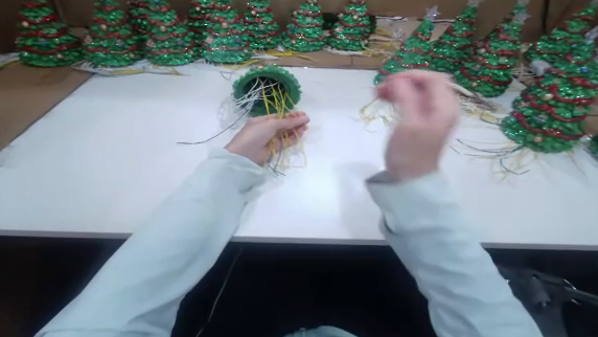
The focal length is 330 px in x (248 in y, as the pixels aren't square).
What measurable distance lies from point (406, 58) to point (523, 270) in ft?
1.40

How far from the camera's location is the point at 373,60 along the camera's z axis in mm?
657

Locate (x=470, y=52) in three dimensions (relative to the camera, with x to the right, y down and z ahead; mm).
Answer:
(349, -303, 602)

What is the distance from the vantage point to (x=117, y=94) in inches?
20.76

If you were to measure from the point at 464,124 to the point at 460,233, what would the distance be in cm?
32.4

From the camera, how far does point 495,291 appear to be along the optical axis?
274 mm

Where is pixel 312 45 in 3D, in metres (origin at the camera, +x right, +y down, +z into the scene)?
(0.030, -0.350, 0.661)

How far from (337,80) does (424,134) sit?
0.41 metres

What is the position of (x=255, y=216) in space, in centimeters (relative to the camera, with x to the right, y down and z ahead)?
(-4.5, 6.3, 38.4)

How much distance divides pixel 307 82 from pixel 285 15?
0.806ft

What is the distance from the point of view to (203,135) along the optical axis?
0.47 m

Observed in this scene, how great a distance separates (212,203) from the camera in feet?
1.14

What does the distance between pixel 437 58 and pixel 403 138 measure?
0.53 metres

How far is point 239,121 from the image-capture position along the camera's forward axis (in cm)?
47.5

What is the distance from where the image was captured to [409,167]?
0.809ft

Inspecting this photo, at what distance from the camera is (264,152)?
1.348 feet

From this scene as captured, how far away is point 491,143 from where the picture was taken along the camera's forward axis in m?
0.49

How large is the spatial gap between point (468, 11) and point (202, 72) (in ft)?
1.74
